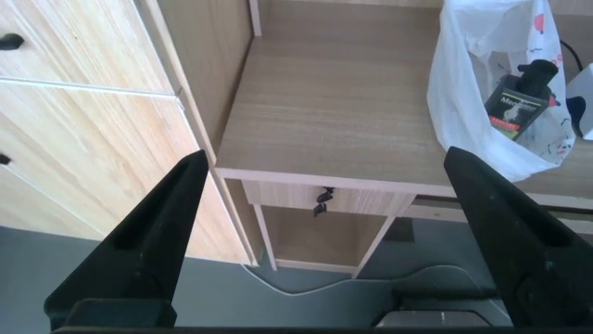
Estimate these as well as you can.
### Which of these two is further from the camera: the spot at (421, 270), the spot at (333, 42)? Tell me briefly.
Looks like the spot at (421, 270).

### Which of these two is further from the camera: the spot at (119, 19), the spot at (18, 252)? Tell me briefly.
Looks like the spot at (18, 252).

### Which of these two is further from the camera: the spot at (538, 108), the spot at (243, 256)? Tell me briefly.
Looks like the spot at (243, 256).

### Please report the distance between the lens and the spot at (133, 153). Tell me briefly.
Roughly 0.508 m from the viewpoint.

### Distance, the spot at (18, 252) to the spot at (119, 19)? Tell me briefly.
Approximately 1.267 m.

